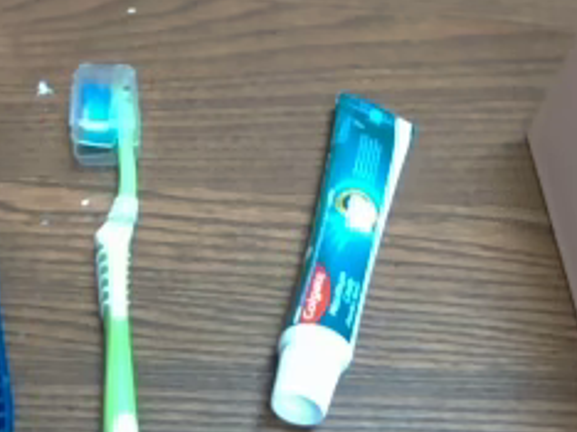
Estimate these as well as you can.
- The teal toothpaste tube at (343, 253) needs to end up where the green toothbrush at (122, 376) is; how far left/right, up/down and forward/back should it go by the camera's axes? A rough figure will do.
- left by 6 cm, down by 4 cm and back by 2 cm
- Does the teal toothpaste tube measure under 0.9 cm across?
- no
